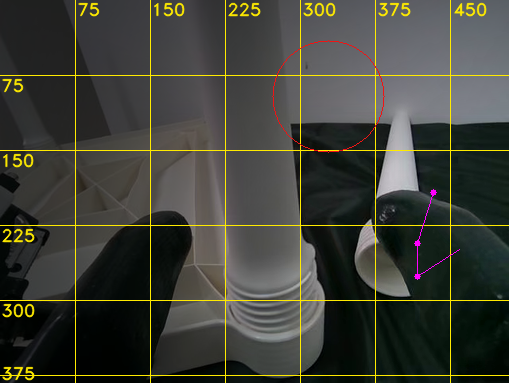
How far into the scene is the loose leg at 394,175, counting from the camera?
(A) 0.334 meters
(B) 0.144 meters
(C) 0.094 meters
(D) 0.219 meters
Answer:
A
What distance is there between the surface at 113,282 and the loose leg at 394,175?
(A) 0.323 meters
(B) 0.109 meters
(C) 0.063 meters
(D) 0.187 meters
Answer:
A
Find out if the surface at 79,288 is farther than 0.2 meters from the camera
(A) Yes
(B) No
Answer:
B
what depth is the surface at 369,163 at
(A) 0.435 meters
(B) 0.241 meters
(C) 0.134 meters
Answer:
A
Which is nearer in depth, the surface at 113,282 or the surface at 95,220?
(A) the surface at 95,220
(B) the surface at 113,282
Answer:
B
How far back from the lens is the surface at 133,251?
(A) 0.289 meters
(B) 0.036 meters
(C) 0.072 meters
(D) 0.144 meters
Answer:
C
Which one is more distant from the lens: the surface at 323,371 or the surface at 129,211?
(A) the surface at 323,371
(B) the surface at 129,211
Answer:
B
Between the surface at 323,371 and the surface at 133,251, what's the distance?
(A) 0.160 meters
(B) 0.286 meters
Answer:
A
